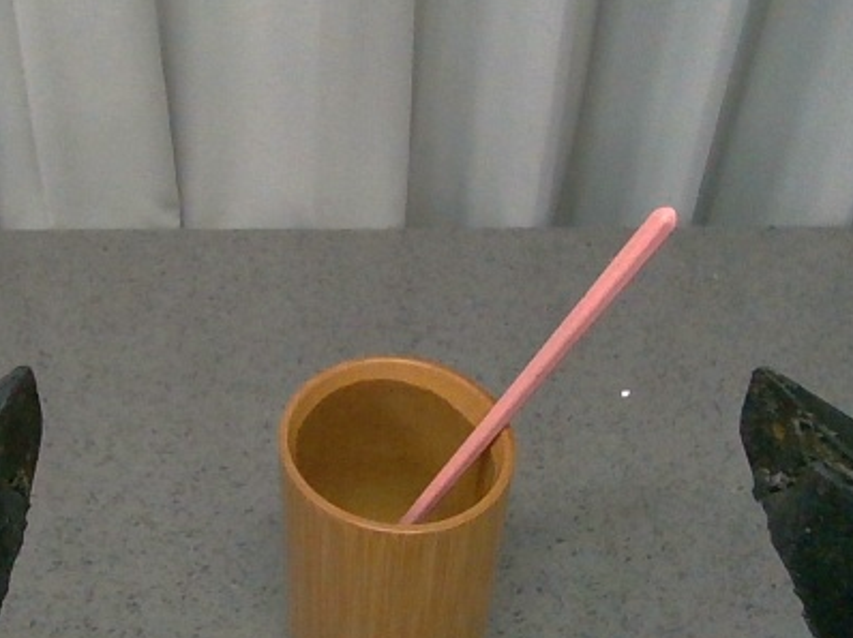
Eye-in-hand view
Q: Up or down in the image to point at the cup?
A: Down.
Q: I'm aiming for the cup: left or right from here?
A: Right.
Q: depth of the cup
A: 284 mm.
